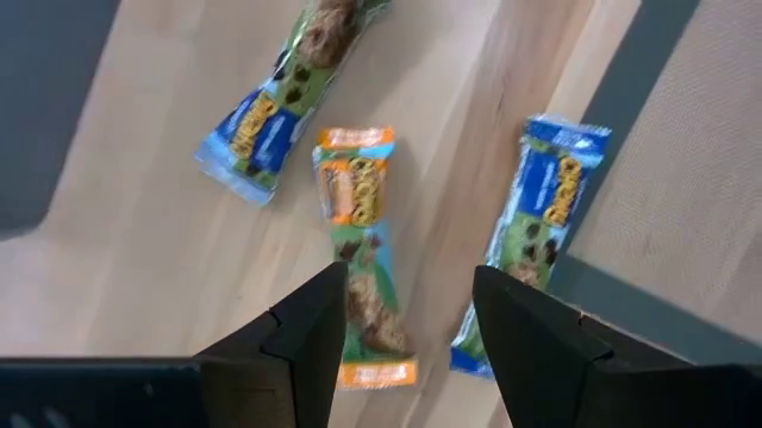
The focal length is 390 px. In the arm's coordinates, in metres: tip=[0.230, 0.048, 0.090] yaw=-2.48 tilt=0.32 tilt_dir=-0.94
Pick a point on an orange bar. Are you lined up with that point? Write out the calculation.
Orange bar: pixel (361, 249)
Spot straight below the gripper: (401, 245)
Error right in the picture ≈ -0.021 m
Error up in the picture ≈ 0.001 m
Picture right, in the arm's axes = (cos(yaw), sin(yaw)) = (cos(-2.48), sin(-2.48)) = (-0.789, -0.614)
Picture up, in the arm's axes = (-sin(yaw), cos(yaw)) = (0.614, -0.789)
Move = error right * picture right + error up * picture up = -0.021 * (-0.789, -0.614) + 0.001 * (0.614, -0.789) = (0.017, 0.012) m
Target = tip + move = (0.230, 0.048) + (0.017, 0.012) = (0.247, 0.060) m
Distance to move = sqrt(0.017^2 + 0.012^2) = 0.021 m
Lined up (within 0.02 m)? 0.021 >= 0.02, so no
